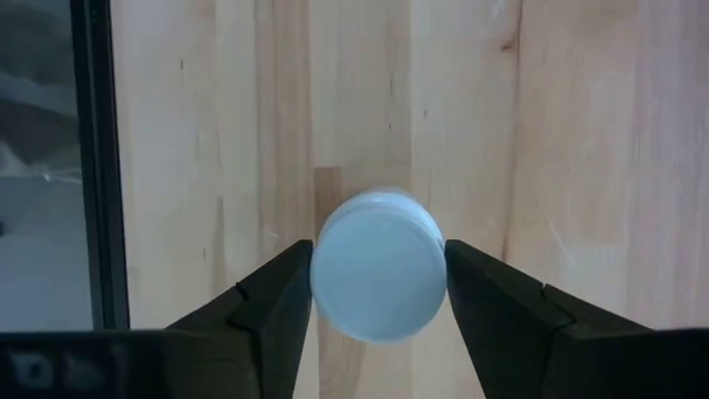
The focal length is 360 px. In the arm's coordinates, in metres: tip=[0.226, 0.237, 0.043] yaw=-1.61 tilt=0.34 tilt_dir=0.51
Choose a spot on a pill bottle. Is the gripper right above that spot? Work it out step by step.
Pill bottle: pixel (379, 278)
Spot straight below the gripper: (387, 261)
Gap right in the image ≈ -0.001 m
Gap up in the image ≈ 0.000 m
Image right, in the arm's axes = (cos(yaw), sin(yaw)) = (cos(-1.61), sin(-1.61)) = (-0.039, -0.999)
Image up, in the arm's axes = (-sin(yaw), cos(yaw)) = (0.999, -0.039)
Move = gap right · image right + gap up · image up = -0.001 · (-0.039, -0.999) + 0.000 · (0.999, -0.039) = (0.000, 0.001) m
Target = tip + move = (0.226, 0.237) + (0.000, 0.001) = (0.226, 0.238) m
Distance to move = √(0.000² + 0.001²) = 0.001 m
Lined up (within 0.02 m)? 0.001 < 0.02, so yes
